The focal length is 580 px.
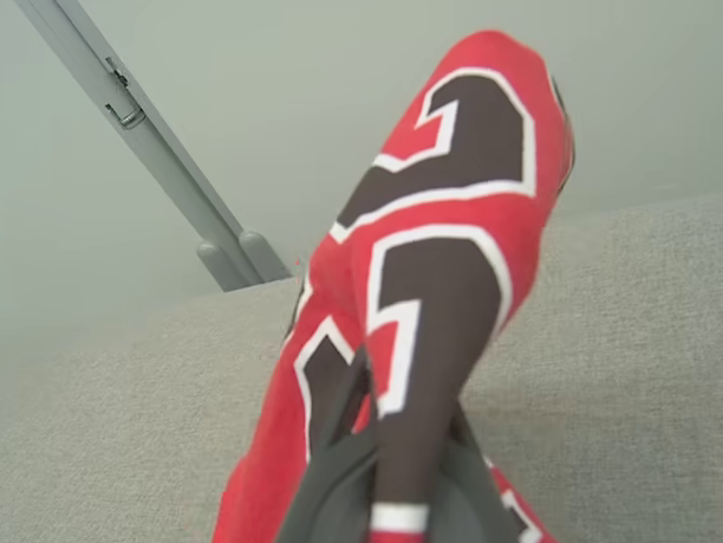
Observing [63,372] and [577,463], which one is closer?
[577,463]

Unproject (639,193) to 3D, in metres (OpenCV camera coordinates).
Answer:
(0.274, -0.077, 0.566)

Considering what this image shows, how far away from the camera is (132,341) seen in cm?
44.8

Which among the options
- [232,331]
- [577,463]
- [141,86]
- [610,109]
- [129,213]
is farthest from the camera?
[129,213]

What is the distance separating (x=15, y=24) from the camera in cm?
60.7

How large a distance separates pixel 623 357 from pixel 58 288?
894 millimetres

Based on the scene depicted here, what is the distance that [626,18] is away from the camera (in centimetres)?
46.8

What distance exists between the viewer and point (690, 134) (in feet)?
1.69

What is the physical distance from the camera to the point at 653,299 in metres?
0.26

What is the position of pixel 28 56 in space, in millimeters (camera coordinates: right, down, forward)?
(-351, -228, 631)

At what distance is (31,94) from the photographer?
66.6 cm

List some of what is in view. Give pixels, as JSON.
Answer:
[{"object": "pinched cloth", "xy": [435, 276]}]

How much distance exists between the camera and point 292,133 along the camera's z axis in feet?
2.09

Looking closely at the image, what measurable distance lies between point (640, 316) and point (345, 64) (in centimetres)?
40.5

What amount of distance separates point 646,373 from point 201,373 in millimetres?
259

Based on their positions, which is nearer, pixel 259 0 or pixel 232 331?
pixel 232 331

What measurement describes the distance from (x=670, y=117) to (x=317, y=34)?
326 millimetres

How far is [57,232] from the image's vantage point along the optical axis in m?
0.83
